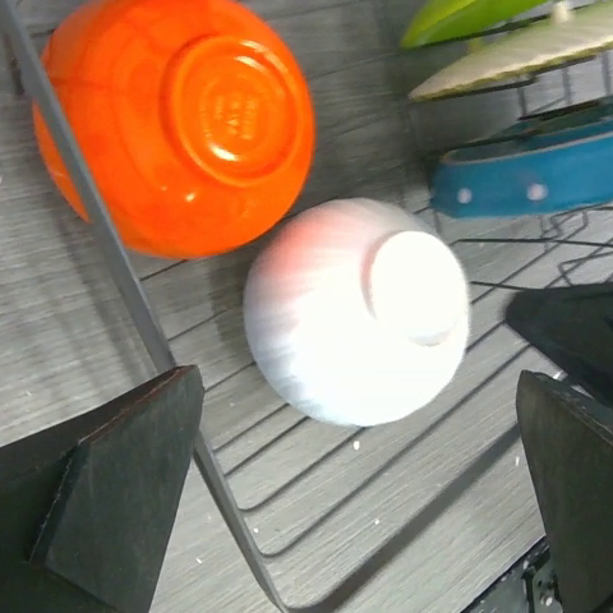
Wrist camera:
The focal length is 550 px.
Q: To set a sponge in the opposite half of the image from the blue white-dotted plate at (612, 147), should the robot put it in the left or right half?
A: left
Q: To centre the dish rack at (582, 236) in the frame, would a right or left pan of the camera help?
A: right
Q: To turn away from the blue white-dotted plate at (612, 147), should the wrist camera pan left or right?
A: left
